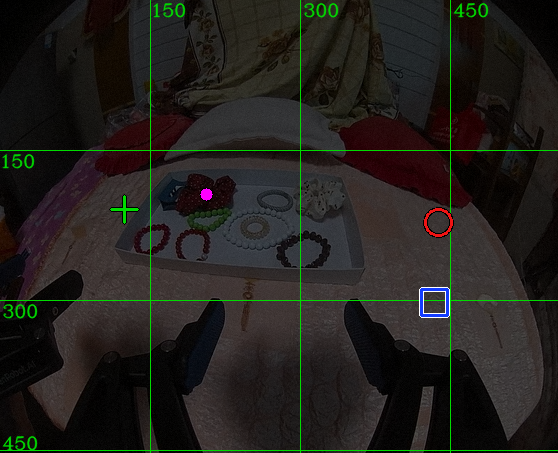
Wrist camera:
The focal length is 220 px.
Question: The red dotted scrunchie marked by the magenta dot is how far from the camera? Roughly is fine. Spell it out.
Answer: Thirty-two centimetres.

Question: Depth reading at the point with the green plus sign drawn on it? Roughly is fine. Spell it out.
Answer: Thirty-four centimetres.

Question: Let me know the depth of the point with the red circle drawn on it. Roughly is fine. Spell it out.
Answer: Thirty-five centimetres.

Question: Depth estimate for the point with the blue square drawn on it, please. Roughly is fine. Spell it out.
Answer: Twenty-three centimetres.

